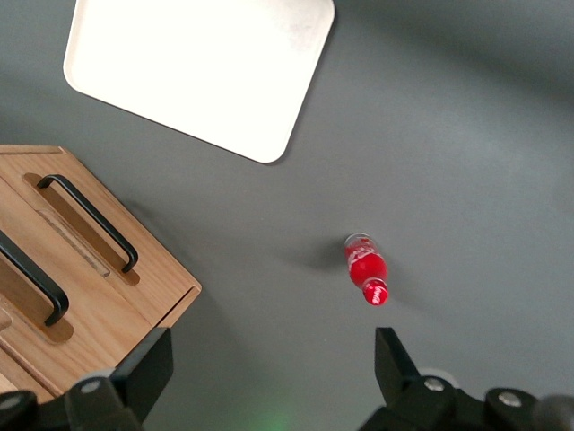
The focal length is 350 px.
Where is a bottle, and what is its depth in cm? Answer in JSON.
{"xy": [368, 267], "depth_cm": 45.3}
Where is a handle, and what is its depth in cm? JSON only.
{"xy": [56, 177], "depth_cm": 46.8}
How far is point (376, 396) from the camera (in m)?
0.65
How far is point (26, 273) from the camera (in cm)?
32.7
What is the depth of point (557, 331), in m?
0.59
